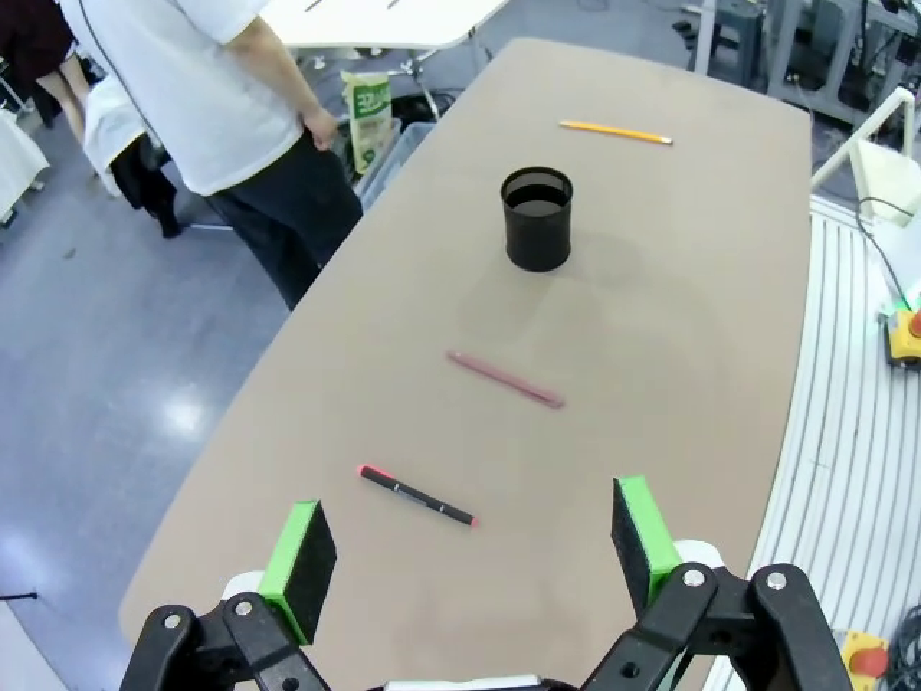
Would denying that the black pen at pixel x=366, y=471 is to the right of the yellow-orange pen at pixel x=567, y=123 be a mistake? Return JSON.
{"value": "no"}

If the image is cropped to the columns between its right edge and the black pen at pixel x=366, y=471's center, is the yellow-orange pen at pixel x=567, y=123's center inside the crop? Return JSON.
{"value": "yes"}

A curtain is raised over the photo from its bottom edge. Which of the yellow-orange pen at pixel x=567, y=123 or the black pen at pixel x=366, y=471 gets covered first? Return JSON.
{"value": "the black pen"}

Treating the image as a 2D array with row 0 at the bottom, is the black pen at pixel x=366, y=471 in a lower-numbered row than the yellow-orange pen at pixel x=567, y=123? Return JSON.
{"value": "yes"}

